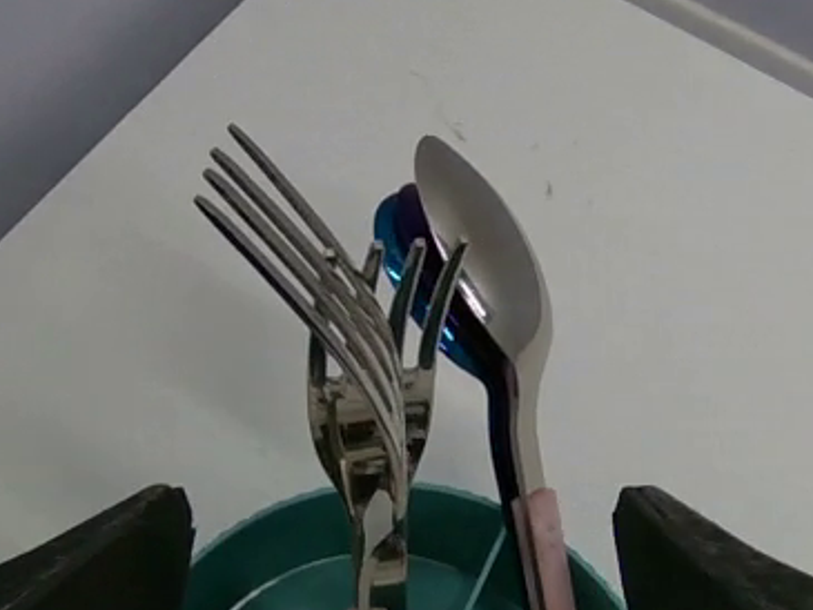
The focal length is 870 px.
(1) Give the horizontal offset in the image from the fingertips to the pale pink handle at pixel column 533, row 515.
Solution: right by 32 millimetres
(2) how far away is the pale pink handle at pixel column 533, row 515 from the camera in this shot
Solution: 227 millimetres
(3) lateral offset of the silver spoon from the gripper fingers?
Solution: right by 23 millimetres
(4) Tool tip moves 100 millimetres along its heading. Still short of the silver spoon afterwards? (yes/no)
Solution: no
